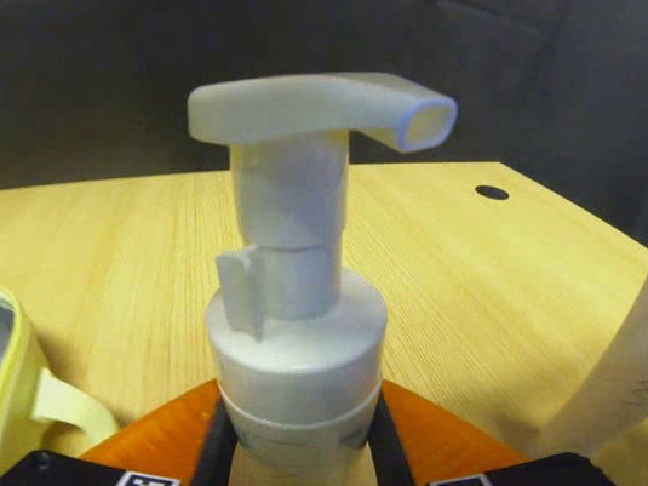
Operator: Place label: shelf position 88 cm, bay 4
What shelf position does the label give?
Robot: 88 cm
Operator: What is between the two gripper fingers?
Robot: A pump bottle is between the gripper fingers.
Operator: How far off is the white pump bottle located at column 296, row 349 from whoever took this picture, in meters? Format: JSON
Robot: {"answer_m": 0.084}
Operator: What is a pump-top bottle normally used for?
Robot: Dispensing liquid or foam, such as soap
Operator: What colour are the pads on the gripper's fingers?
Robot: The gripper's finger pads are orange.
